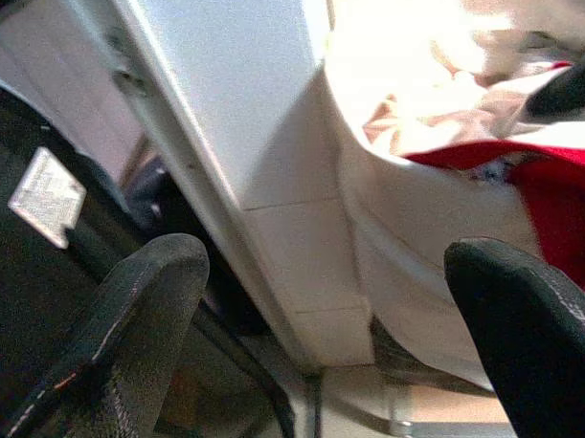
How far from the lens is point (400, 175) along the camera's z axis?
230 mm

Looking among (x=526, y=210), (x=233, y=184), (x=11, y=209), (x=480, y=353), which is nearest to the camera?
(x=480, y=353)

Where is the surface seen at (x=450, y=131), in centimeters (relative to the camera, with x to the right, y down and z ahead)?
(12.5, -6.9, 30.3)

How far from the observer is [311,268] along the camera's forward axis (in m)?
0.57

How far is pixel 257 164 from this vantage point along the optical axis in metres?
0.42

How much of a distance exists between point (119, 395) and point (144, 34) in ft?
1.03

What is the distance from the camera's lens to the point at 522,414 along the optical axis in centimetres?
7.3

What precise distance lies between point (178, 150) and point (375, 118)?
216mm

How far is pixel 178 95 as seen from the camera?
0.35m

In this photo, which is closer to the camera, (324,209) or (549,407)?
(549,407)

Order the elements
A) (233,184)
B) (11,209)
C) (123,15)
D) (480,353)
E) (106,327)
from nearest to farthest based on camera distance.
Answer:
(106,327) → (480,353) → (11,209) → (123,15) → (233,184)

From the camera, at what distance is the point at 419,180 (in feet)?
0.73

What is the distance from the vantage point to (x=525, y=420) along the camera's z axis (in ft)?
0.24

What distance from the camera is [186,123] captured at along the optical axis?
0.37 meters

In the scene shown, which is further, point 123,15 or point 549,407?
point 123,15

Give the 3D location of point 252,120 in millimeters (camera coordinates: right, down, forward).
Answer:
(-39, -95, 375)

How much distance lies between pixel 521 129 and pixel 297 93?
184 mm

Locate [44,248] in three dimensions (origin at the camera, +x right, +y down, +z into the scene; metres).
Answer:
(-0.164, 0.019, 0.255)

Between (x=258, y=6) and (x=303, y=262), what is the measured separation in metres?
0.35

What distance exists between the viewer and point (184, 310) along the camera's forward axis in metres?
0.09

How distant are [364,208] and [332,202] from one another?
5.82 inches

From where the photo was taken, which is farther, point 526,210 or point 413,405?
point 413,405

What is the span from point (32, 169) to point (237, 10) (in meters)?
0.19
